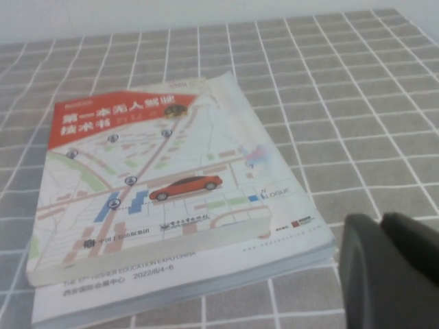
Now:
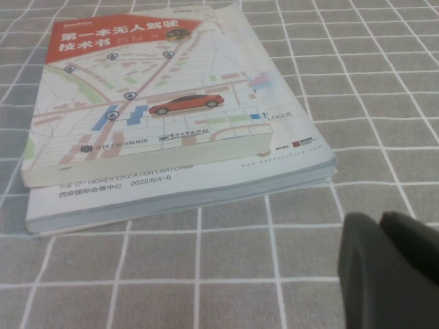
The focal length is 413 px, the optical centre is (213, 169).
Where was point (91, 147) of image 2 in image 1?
[94, 241]
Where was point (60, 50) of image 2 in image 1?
[62, 133]
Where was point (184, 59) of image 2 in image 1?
[181, 138]
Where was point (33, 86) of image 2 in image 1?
[36, 169]
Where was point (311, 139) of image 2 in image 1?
[309, 218]
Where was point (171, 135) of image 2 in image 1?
[172, 223]
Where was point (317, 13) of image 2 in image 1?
[309, 74]
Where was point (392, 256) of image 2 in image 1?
on the gripper
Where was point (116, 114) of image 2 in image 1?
[118, 202]
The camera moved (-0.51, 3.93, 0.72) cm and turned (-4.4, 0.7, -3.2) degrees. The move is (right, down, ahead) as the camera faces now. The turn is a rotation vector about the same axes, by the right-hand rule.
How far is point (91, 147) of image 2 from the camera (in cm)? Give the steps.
Match in image 1: (94, 241)
Lens distortion: small
Without the rotation = (94, 241) rotated by (4.4, -0.7, 3.2) degrees = (87, 202)
Shift in y = 202 - 147 = 55 px
Pixels from centre = 202 - 169 = 33 px
Depth = (focal length * move down - pixels from centre * move ahead) / shift = (413 * 3.93 - 33 * 0.72) / 55 = (1623.09 - 23.76) / 55 = 1599.33 / 55 = 29.1 cm
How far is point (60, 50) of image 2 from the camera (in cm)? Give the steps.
Match in image 1: (62, 133)
Lens distortion: small
Without the rotation = (62, 133) rotated by (4.4, -0.7, 3.2) degrees = (58, 92)
Shift in y = 92 - 50 = 42 px
Pixels from centre = 92 - 169 = -77 px
Depth = (focal length * move down - pixels from centre * move ahead) / shift = (413 * 3.93 - (-77) * 0.72) / 42 = (1623.09 - (-55.44)) / 42 = 1678.53 / 42 = 40.0 cm
